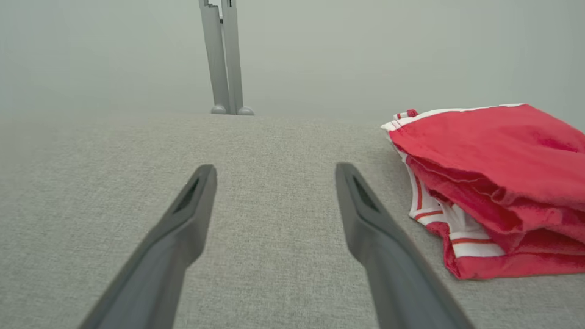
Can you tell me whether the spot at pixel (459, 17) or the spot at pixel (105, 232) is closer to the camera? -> the spot at pixel (105, 232)
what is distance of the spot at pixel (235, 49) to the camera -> about 25.5 inches
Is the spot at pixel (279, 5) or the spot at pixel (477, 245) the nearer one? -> the spot at pixel (477, 245)
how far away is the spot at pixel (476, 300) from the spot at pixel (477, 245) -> about 1.4 inches
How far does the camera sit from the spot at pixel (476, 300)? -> about 8.2 inches
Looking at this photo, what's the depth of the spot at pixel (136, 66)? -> about 27.2 inches
